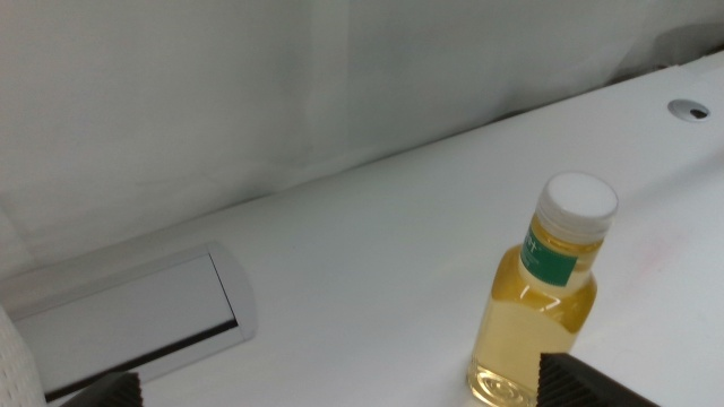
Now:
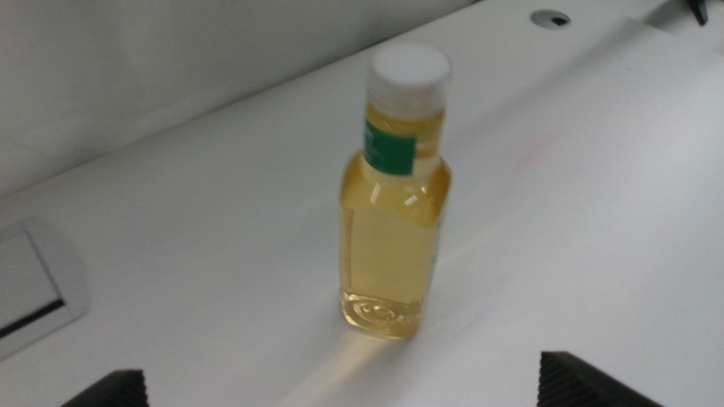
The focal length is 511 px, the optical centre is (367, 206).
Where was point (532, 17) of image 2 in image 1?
[670, 107]
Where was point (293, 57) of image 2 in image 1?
[437, 119]
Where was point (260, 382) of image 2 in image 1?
out of view
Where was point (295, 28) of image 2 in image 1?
[445, 96]
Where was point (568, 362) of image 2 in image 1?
on the gripper
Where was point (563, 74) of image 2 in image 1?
[700, 173]
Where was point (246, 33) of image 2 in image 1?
[404, 98]
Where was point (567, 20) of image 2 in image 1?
[706, 114]
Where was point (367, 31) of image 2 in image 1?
[507, 101]
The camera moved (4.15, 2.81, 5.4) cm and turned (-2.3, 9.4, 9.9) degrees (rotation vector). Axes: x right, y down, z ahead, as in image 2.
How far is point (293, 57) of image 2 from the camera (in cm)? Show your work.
In image 1: (437, 119)
Lens distortion: small
With the camera's turn undone = (437, 119) rotated by (2.3, -9.4, -9.9) degrees = (336, 95)
Disparity in x = 336 - 293 = 43 px
Pixels from centre = 336 - 367 = -31 px
Depth = (focal length * move right - pixels from centre * move ahead) / disparity = (511 * 4.15 - (-31) * 5.4) / 43 = (2120.65 - (-167.4)) / 43 = 2288.05 / 43 = 53.2 cm
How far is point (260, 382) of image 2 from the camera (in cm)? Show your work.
In image 1: out of view, so can't triangulate
Estimated depth ≈ 33.5 cm
